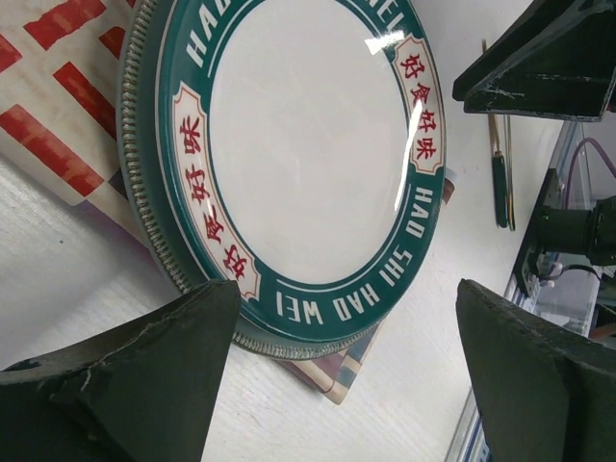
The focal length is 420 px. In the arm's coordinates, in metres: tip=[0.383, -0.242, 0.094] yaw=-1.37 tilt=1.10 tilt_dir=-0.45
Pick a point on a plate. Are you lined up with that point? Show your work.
Plate: pixel (281, 117)
Going straight down, the gripper lands at: (259, 268)
Offset right in the image ≈ 0.023 m
Offset up in the image ≈ 0.068 m
Image right, in the arm's axes = (cos(yaw), sin(yaw)) = (cos(-1.37), sin(-1.37)) = (0.199, -0.980)
Image up, in the arm's axes = (-sin(yaw), cos(yaw)) = (0.980, 0.199)
Move = offset right × image right + offset up × image up = 0.023 × (0.199, -0.980) + 0.068 × (0.980, 0.199) = (0.071, -0.009) m
Target = tip + move = (0.383, -0.242) + (0.071, -0.009) = (0.454, -0.251) m
Length of the move = √(0.071² + (-0.009)²) = 0.072 m
Lined up (within 0.02 m)? 0.072 ≥ 0.02, so no
